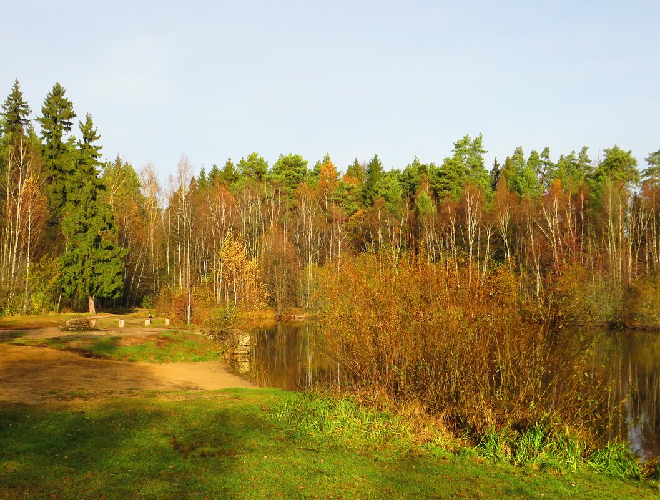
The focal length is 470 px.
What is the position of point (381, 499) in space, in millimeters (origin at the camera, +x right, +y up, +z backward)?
(755, -3637, -6867)

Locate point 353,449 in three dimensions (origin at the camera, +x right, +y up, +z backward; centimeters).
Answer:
(46, -398, -938)

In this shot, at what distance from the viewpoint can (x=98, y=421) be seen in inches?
400

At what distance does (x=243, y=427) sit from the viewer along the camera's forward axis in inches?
421

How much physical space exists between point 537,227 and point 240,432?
4829 centimetres

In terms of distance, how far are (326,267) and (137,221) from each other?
35.1m

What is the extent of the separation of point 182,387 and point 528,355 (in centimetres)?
1136

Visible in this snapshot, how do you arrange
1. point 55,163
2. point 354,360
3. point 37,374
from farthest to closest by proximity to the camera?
point 55,163 → point 37,374 → point 354,360

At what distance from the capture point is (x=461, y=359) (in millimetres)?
10570

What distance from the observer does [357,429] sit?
10.5m

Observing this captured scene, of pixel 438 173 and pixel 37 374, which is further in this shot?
pixel 438 173

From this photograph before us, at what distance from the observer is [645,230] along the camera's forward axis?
157ft

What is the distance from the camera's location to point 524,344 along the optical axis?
9852 mm

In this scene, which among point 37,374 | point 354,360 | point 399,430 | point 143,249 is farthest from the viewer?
point 143,249

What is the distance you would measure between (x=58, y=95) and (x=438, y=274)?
44.0 metres

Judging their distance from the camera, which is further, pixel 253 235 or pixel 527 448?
pixel 253 235

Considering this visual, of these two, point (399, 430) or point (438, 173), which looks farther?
point (438, 173)

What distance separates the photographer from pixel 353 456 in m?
8.81

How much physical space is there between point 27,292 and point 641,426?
3440 centimetres

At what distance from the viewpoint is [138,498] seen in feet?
21.5

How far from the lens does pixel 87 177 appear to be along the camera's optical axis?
3812cm

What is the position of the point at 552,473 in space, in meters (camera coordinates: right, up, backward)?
(3.89, -3.91, -8.26)

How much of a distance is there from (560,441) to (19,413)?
11.3 metres
